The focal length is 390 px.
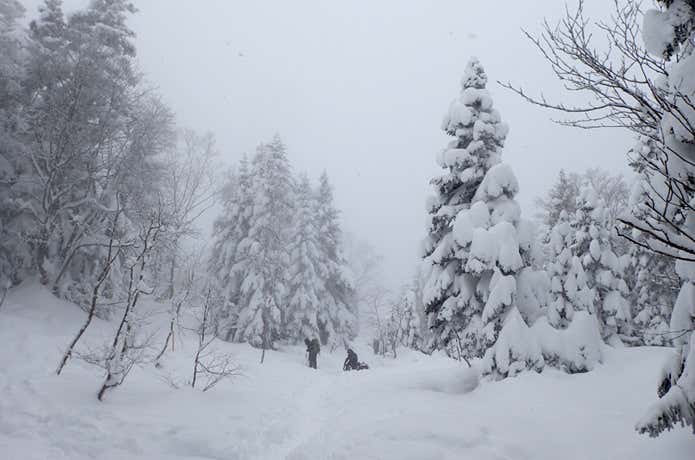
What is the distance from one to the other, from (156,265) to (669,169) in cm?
1917

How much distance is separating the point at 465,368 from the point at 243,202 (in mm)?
19835

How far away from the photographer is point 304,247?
28141mm

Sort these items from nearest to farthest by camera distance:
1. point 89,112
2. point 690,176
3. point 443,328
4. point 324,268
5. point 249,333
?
1. point 690,176
2. point 443,328
3. point 89,112
4. point 249,333
5. point 324,268

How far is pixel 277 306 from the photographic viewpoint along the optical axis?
24.5 meters

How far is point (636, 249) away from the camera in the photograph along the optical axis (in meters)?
17.2

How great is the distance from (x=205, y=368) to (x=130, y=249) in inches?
298

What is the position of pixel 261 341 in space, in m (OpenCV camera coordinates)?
(-5.29, 6.86, 24.05)

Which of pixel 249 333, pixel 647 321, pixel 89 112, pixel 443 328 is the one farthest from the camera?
pixel 249 333

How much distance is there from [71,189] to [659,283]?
73.1 ft

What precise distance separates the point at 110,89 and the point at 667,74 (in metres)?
17.5

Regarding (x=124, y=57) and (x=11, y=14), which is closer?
(x=124, y=57)

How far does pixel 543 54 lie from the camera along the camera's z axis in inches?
181

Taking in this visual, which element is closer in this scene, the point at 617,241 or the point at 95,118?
the point at 95,118

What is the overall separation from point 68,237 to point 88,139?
3.83 metres

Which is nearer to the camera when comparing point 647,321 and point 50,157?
point 50,157

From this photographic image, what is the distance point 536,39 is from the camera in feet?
15.9

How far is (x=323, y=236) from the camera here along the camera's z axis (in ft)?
101

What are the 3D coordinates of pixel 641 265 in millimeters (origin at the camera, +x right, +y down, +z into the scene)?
(13240, 1599, 17594)

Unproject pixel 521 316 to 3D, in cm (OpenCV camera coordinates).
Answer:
(440, 219, 988)

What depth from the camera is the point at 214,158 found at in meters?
25.8

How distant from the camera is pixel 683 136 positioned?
10.7 ft

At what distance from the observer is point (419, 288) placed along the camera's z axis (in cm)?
4147
